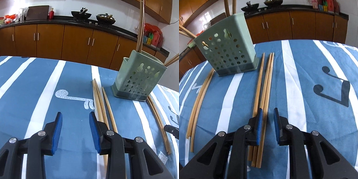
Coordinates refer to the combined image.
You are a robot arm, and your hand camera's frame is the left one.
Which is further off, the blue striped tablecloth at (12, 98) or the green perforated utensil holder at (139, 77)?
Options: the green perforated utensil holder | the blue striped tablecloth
the green perforated utensil holder
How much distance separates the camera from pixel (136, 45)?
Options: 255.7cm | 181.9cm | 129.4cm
129.4cm
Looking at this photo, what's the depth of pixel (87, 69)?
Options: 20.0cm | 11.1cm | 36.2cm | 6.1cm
36.2cm
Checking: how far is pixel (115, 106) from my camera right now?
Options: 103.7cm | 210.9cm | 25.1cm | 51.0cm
25.1cm
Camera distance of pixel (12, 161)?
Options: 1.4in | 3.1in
1.4in
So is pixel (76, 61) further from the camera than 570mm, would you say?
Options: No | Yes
Yes
